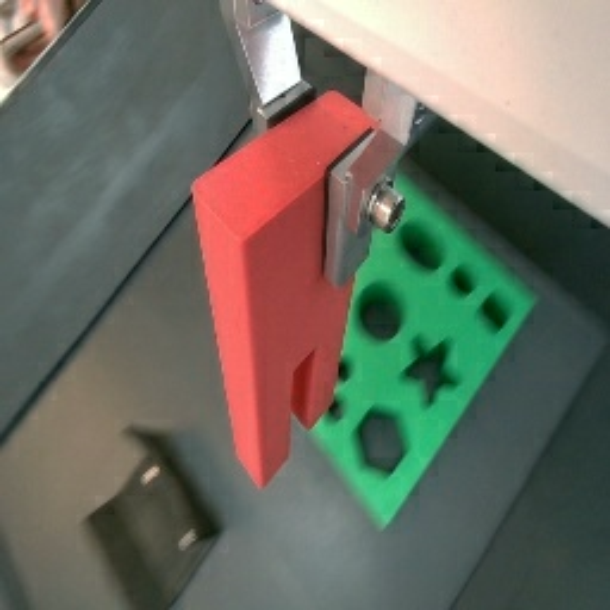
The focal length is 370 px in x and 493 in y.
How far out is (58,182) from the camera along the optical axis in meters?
0.48

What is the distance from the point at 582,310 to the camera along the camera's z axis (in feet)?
1.36

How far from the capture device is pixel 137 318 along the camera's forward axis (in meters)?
0.52

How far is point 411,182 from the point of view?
19.26 inches

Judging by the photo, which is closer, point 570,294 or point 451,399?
point 451,399

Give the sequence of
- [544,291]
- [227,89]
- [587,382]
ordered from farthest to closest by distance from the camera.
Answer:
1. [227,89]
2. [544,291]
3. [587,382]

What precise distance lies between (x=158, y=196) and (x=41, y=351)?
0.735ft

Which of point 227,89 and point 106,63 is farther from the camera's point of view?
point 227,89

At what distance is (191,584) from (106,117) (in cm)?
45.2

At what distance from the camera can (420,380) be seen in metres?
0.42

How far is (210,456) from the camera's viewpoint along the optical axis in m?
0.45

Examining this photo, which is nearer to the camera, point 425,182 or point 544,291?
point 544,291

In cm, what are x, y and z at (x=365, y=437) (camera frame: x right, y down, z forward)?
(7.6, 11.2, 41.9)

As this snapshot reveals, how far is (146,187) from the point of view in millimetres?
519

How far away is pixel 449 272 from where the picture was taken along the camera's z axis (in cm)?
40.2

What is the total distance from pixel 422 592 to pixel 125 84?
0.58 m

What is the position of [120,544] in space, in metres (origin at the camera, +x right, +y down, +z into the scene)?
(-0.203, 0.205, 0.421)

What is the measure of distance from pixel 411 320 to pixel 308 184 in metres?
0.31

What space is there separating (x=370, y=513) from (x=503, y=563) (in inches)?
5.11

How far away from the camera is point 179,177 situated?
0.53 m

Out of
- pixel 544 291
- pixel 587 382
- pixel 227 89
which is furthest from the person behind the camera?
pixel 227 89

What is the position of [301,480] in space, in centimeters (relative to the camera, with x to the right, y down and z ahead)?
(0.4, 15.1, 42.5)

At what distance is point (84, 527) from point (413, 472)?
365 millimetres
